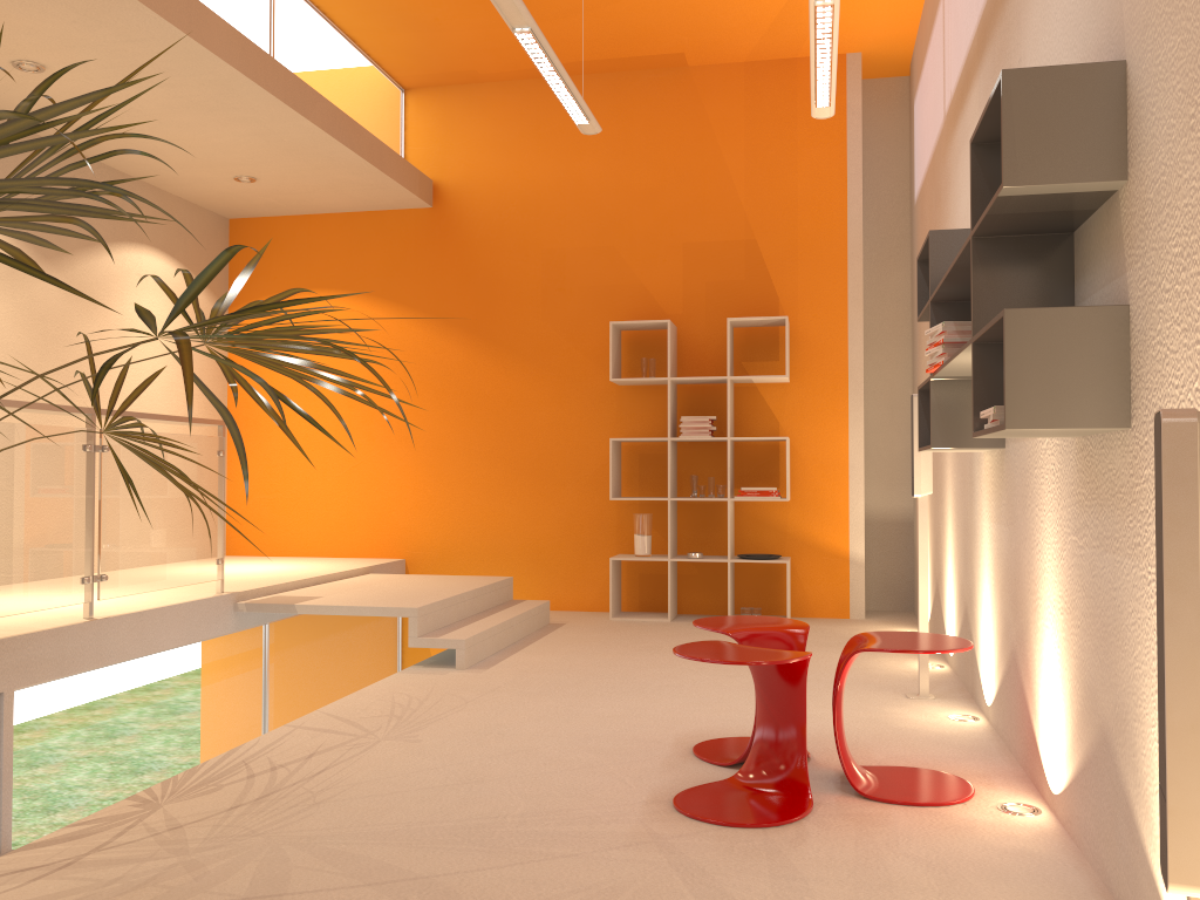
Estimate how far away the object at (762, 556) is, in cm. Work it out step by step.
Edges: (737, 557), (782, 557)
Physical size: about 29.5 cm
Apparent size = 782 - 737 = 45 px
Focal length: about 1040 px
Depth = focal length * physical size / apparent size = 1040 * 29.5 / 45 = 681.8 cm
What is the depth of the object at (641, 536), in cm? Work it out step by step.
Edges: (643, 513), (642, 555)
Physical size: about 28.5 cm
Apparent size = sqrt((643 - 642)^2 + (555 - 513)^2) = 42 px
Depth = focal length * physical size / apparent size = 1040 * 28.5 / 42 = 705.7 cm
